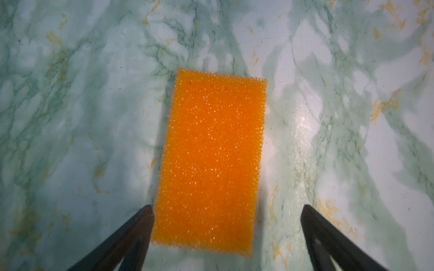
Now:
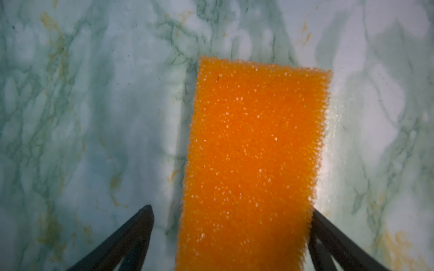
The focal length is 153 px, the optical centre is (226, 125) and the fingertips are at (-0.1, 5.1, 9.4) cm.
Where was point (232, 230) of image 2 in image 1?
[199, 197]
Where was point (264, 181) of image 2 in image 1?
[223, 157]
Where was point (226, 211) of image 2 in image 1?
[194, 182]
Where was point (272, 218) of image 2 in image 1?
[230, 185]
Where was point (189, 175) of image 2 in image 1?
[166, 155]
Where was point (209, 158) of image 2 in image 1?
[182, 141]
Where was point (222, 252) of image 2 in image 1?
[191, 216]
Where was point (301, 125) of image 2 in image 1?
[249, 116]
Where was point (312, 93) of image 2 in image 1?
[255, 94]
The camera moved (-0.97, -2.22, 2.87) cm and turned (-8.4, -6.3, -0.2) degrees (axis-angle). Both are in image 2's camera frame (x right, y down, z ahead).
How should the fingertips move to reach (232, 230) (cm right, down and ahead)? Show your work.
Same point in image 1: (199, 197)
Lens distortion: small
With the camera's turn undone = (199, 197) rotated by (8.4, 6.3, 0.2) degrees = (217, 170)
Disparity in y = 170 − 230 = -60 px
Pixels from centre = 170 − 125 = 45 px
Depth = (focal length × move down − pixels from centre × move ahead) / disparity = (153 × (-2.22) − 45 × 2.87) / (-60) = (-339.66 − 129.15) / (-60) = -468.81 / (-60) = 7.8 cm
Right of the camera ≈ 0.3 cm
Down from the camera ≈ 5.1 cm
From the fingertips = (right, down, depth) − fingertips = (0.3, 5.1, 7.8) − (-0.1, 5.1, 9.4) = (0.4, 0.0, -1.6) cm
Would the fingertips close on that exact spot? yes
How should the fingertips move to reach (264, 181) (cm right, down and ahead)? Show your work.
Same point in image 1: (223, 157)
Lens distortion: small
With the camera's turn undone = (223, 157) rotated by (8.4, 6.3, 0.2) degrees = (240, 134)
Disparity in y = 134 − 181 = -47 px
Pixels from centre = 134 − 125 = 9 px
Depth = (focal length × move down − pixels from centre × move ahead) / disparity = (153 × (-2.22) − 9 × 2.87) / (-47) = (-339.66 − 25.83) / (-47) = -365.49 / (-47) = 7.8 cm
Right of the camera ≈ 1.9 cm
Down from the camera ≈ 2.7 cm
From the fingertips = (right, down, depth) − fingertips = (1.9, 2.7, 7.8) − (-0.1, 5.1, 9.4) = (2.0, -2.4, -1.6) cm
Would the fingertips close on that exact spot? no
